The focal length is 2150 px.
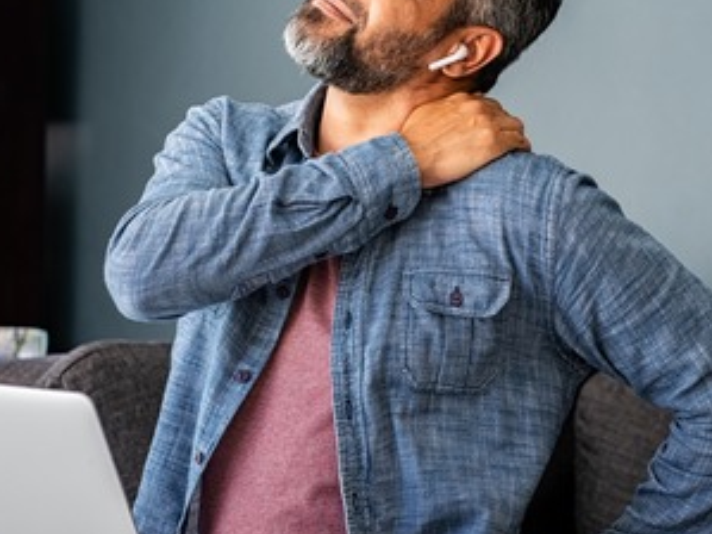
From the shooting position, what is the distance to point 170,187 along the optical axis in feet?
6.43

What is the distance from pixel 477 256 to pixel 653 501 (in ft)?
0.87

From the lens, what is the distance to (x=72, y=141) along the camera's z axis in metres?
3.85

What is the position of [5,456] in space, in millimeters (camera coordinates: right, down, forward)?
(-256, 139, 1580)

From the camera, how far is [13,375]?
2.56 metres

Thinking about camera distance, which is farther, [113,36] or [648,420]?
[113,36]

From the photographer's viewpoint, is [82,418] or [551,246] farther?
[551,246]

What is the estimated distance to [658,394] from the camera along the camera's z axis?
1.86 m

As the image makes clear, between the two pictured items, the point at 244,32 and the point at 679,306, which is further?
the point at 244,32

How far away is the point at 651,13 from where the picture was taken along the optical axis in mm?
3177

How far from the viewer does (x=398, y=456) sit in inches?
71.6

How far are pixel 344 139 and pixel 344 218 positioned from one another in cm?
20

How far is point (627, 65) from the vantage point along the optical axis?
321cm

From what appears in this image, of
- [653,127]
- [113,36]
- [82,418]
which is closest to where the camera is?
[82,418]

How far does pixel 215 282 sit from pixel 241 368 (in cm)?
9

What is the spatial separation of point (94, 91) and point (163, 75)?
16 cm

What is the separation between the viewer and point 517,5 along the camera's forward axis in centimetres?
196

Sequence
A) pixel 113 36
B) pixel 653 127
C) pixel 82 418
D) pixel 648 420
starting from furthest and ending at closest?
1. pixel 113 36
2. pixel 653 127
3. pixel 648 420
4. pixel 82 418

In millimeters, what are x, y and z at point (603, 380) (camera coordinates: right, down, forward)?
(318, 145, 2743)

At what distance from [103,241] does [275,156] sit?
1861 millimetres

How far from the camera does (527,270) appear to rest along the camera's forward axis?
1.85 m

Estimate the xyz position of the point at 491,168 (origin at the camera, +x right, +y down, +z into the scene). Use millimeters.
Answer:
(119, -86, 1874)

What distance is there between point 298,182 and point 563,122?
5.04ft
